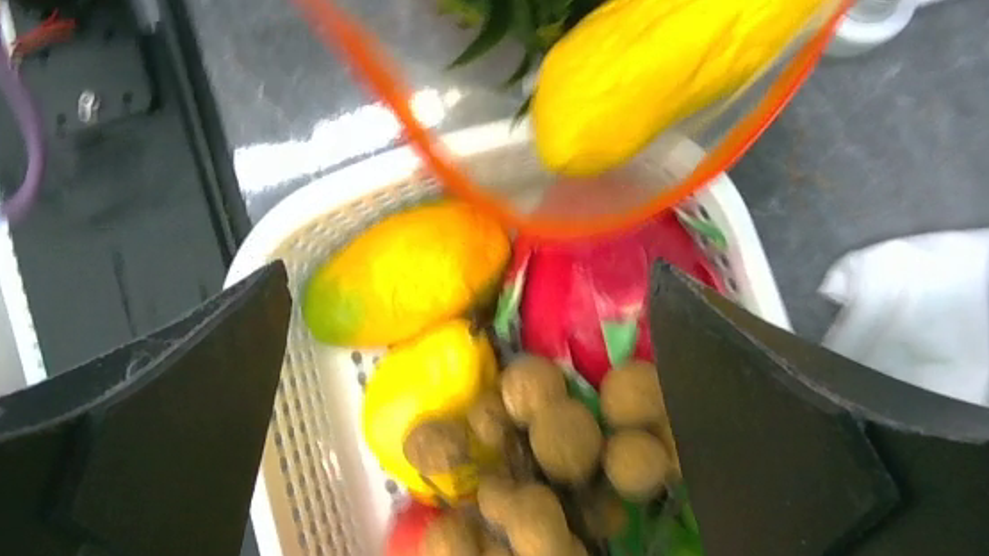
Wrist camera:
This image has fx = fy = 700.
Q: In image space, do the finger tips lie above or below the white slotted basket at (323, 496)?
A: Above
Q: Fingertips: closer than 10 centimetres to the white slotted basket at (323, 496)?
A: No
